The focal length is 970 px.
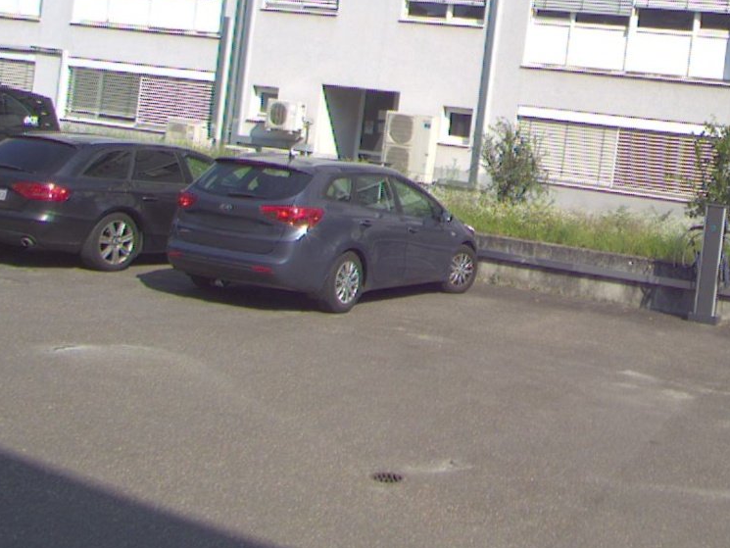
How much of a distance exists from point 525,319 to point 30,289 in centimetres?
490

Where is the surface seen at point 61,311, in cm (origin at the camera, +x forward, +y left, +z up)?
(877, 241, -27)

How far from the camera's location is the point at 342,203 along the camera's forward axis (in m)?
10.0

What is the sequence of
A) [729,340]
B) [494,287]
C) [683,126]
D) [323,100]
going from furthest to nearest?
1. [323,100]
2. [683,126]
3. [494,287]
4. [729,340]

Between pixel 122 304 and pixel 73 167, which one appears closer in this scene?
pixel 122 304

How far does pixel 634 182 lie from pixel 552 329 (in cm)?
872

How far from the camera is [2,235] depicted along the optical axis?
1095 cm

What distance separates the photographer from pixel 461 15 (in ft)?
76.9

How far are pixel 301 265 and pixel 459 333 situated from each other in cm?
162

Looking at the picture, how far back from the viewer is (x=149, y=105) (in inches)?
933

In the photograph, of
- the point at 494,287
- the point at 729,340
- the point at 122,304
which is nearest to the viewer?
the point at 122,304

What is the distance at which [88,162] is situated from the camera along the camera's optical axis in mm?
11363

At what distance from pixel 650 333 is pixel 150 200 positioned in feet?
19.2

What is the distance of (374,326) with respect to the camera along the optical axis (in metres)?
9.48

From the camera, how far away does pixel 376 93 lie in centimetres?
2350

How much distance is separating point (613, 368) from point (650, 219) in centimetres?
727

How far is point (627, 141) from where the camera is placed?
18.2 m

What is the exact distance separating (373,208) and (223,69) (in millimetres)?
12928

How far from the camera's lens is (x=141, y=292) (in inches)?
405

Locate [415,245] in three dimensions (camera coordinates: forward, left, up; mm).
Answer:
(11186, -593, 307)

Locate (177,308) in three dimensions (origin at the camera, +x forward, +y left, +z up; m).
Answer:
(9.55, 1.65, -0.29)

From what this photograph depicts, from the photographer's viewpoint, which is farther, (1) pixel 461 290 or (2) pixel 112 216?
(1) pixel 461 290

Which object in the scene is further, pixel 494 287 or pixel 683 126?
pixel 683 126
